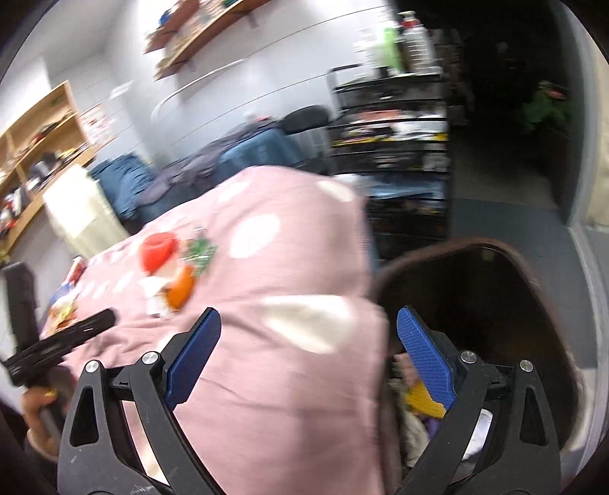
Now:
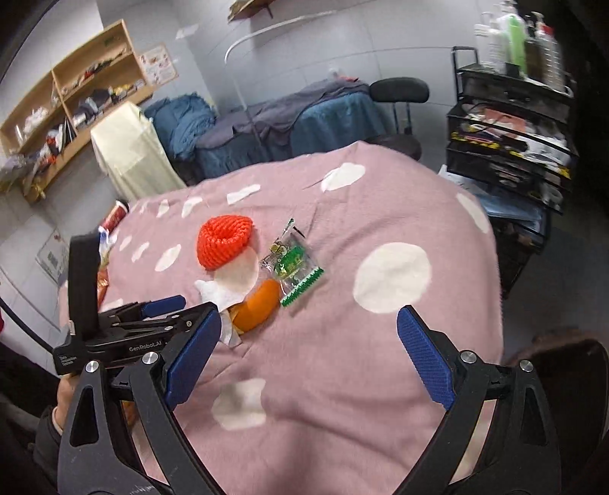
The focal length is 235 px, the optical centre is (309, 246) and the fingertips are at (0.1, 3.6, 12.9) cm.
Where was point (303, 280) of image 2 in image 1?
[205, 258]
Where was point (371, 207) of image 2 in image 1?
[247, 203]
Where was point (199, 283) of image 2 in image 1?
[142, 281]
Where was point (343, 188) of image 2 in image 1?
[232, 198]
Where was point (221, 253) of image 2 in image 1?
[154, 255]
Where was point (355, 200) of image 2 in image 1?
[237, 202]
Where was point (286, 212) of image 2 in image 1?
[197, 223]
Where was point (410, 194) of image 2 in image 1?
[272, 188]
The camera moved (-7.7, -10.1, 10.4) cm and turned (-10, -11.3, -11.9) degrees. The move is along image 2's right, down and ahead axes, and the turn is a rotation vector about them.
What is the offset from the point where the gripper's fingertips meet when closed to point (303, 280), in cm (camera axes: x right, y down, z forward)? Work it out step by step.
In image 1: (205, 258)
Lens distortion: small
Without the rotation = (205, 258) rotated by (10, 11.3, 11.9) degrees = (259, 201)
Parallax in y = 201 - 280 = -79 px
Pixels from centre = 201 - 246 = -45 px
Depth = (focal length * move down - pixels from centre * move ahead) / parallax = (235 * (-10.1) - (-45) * 10.4) / (-79) = (-2373.5 - (-468)) / (-79) = -1905.5 / (-79) = 24.1 cm
Right of the camera ≈ -0.5 cm
Down from the camera ≈ 3.6 cm
From the fingertips = (right, down, depth) - fingertips = (-0.5, 3.6, 24.1) - (0.1, 3.6, 12.9) = (-0.6, 0.0, 11.2) cm
Between the fingers? no
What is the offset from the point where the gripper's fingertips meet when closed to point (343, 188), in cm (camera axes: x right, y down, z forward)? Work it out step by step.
In image 1: (232, 198)
Lens distortion: too large to triangulate
Depth by eye ≈ 29.1 cm
Right of the camera ≈ 4.4 cm
Down from the camera ≈ -7.3 cm
From the fingertips = (right, down, depth) - fingertips = (4.4, -7.3, 29.1) - (0.1, 3.6, 12.9) = (4.3, -10.9, 16.2) cm
Between the fingers? no
